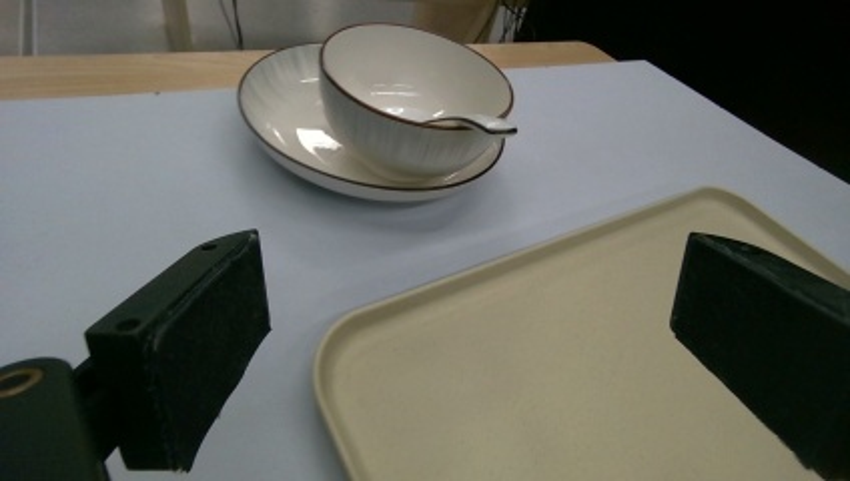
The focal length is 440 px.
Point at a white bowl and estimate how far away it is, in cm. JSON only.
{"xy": [401, 77], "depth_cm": 29.5}
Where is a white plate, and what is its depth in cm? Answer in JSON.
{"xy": [281, 109], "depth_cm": 30.1}
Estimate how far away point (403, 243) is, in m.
0.258
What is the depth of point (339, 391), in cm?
18.5
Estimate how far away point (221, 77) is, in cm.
37.3
